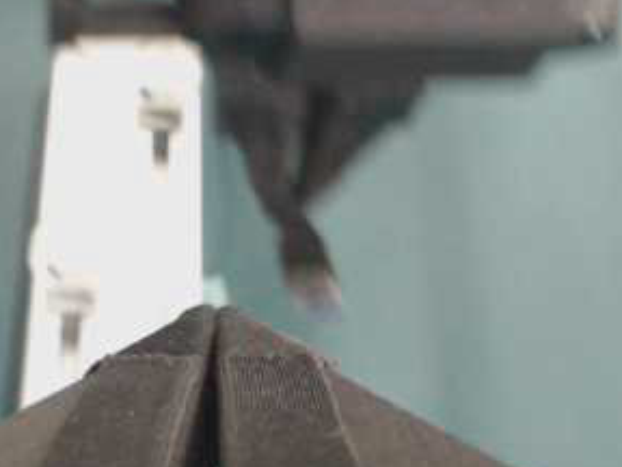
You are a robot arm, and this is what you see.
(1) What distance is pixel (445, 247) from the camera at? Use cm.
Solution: The camera is 55.6 cm from pixel (445, 247).
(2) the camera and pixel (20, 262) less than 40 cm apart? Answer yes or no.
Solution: No
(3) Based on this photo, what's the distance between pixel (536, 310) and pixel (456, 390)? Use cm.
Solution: Just about 5.1 cm.
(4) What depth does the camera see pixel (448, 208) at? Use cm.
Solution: 57.0 cm.
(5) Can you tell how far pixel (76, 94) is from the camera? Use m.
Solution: About 0.564 m from the camera.
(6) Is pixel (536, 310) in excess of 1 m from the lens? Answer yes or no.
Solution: No
